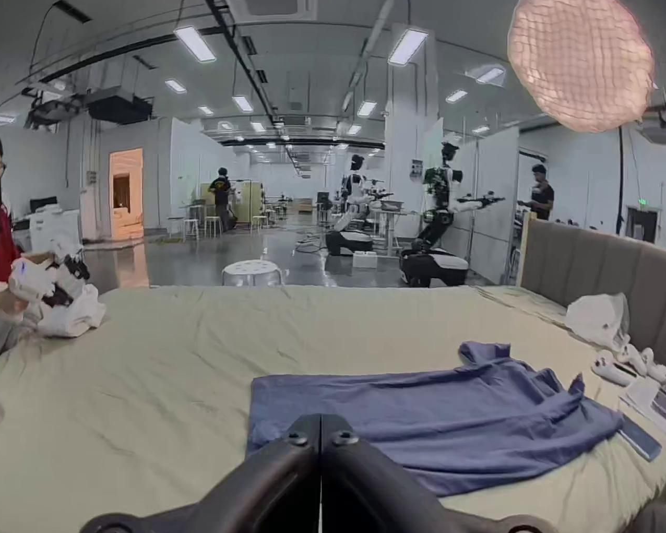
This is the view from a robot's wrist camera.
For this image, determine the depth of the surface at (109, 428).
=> 35.5 centimeters
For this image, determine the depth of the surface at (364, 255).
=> 381.1 centimeters
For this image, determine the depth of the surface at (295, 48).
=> 608.2 centimeters
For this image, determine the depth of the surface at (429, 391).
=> 54.0 centimeters
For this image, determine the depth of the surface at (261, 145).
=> 729.8 centimeters
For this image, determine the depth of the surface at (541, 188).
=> 353.7 centimeters
